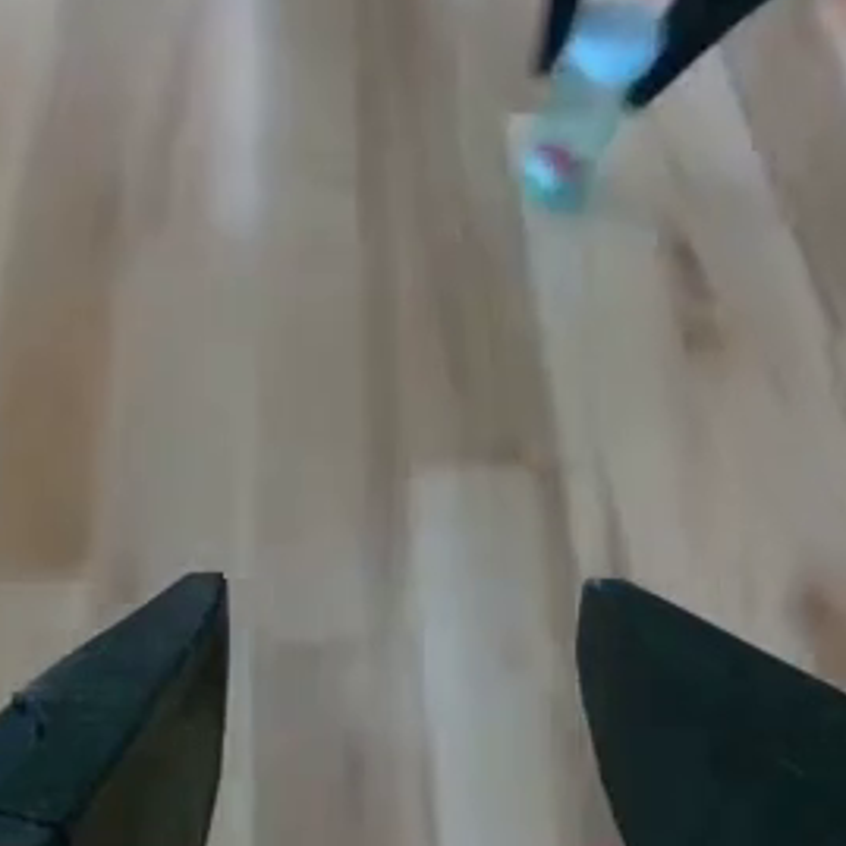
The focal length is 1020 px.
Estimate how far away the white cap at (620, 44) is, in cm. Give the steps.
True span: about 2.5 cm
Edge pixels: (573, 29), (656, 57)
Span in pixels = sqrt((656 - 573)^2 + (57 - 29)^2) = 88 px
Depth = focal length * true span / span in pixels = 1020 * 2.5 / 88 = 29.0 cm
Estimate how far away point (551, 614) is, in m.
0.27
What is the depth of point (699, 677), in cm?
8.1
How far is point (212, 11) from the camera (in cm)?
38.5
